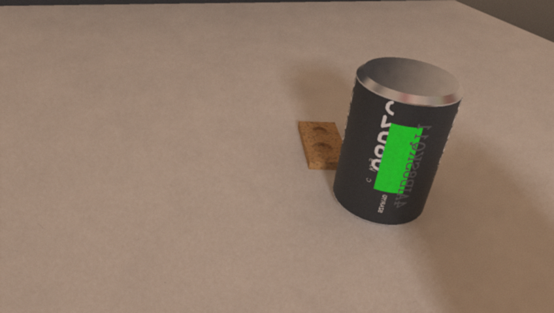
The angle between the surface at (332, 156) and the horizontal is 0 deg.
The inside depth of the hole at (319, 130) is 4 millimeters.
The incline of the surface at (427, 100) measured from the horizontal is 44 deg.
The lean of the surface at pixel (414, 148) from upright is 0 deg.
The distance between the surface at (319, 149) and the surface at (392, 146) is 124 millimeters.
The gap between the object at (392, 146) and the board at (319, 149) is 5 millimeters.
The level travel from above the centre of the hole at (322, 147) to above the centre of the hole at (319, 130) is 31 millimeters.
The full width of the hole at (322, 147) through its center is 19 millimeters.
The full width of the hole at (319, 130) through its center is 14 millimeters.
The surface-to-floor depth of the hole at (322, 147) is 4 millimeters.
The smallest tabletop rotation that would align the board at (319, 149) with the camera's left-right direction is 84 deg.
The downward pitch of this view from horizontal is 33 deg.
